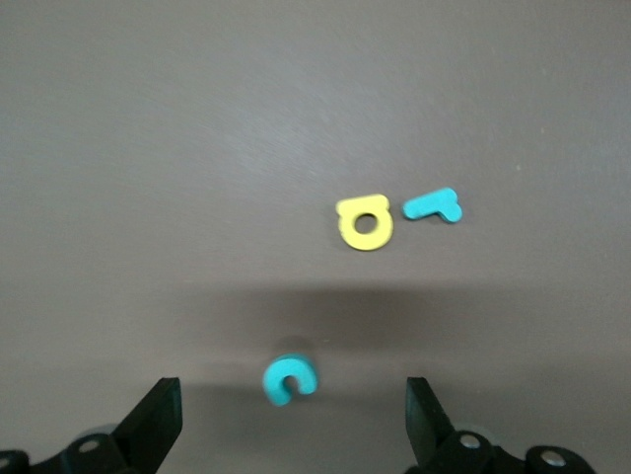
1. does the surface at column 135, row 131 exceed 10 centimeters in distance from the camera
yes
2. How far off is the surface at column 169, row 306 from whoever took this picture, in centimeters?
19.2
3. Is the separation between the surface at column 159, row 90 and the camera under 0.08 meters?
no
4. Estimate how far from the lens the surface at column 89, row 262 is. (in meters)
0.193
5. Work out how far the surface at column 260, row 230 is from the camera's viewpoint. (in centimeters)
18.9
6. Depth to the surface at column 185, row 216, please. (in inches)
7.5
